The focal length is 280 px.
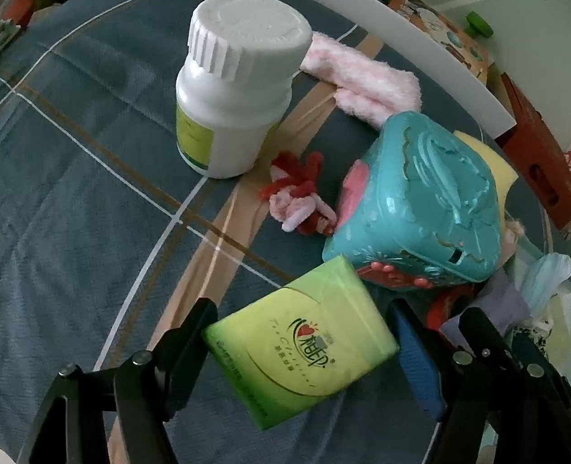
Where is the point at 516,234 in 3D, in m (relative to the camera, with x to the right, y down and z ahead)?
(0.204, 0.002, 0.183)

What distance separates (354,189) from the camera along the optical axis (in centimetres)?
14.8

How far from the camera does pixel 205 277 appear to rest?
0.145m

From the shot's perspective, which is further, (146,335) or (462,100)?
(462,100)

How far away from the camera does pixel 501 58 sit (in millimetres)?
441

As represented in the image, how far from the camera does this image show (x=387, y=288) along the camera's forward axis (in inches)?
6.90

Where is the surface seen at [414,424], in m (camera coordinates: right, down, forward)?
(0.092, 0.142, 0.152)

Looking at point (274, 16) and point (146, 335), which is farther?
point (146, 335)

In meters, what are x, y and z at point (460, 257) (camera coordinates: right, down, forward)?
(0.076, 0.011, 0.104)

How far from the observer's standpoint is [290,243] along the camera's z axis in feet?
0.550

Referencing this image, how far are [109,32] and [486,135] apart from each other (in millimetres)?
500

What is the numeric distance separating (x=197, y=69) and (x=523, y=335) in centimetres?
28.9

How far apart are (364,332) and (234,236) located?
9.4cm

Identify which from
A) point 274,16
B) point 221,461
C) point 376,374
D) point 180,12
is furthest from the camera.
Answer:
point 180,12

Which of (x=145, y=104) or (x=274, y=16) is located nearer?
(x=274, y=16)

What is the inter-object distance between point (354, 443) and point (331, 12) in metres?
0.465

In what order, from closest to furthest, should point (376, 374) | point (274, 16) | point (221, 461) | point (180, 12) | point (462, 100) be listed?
point (274, 16)
point (221, 461)
point (376, 374)
point (180, 12)
point (462, 100)

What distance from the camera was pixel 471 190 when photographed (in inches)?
4.44

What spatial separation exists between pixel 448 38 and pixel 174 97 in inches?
19.78

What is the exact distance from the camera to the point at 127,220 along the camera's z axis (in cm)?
13.9

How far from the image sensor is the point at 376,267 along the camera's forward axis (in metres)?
0.135

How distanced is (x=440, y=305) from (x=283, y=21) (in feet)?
0.665

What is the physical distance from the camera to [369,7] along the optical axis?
0.305 m
